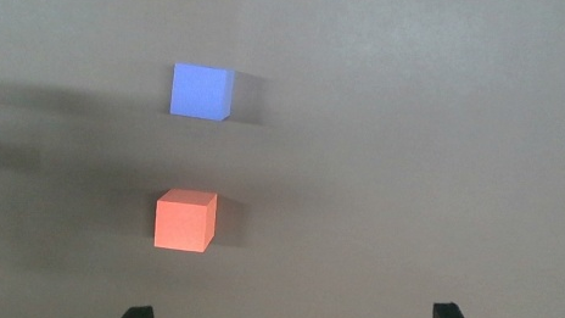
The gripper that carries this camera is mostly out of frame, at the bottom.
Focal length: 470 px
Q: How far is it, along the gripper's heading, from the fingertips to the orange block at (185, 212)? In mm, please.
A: 410 mm.
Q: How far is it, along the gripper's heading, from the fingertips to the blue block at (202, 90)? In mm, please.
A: 397 mm.
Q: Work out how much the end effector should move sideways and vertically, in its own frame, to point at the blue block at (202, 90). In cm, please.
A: 12.9 cm to the left, 7.3 cm up.
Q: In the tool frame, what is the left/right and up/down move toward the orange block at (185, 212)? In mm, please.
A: 157 mm to the left, 76 mm down.
